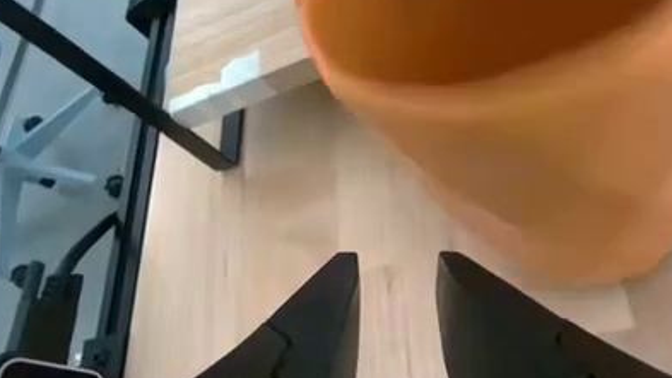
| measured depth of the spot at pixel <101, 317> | 25.3 centimeters |
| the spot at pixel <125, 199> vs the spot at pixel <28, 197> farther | the spot at pixel <28, 197> |
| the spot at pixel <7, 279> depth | 165.8 centimeters |
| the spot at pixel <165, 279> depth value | 24.7 centimeters |
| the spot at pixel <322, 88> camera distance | 25.0 centimeters |
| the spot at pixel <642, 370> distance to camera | 6.3 centimeters |
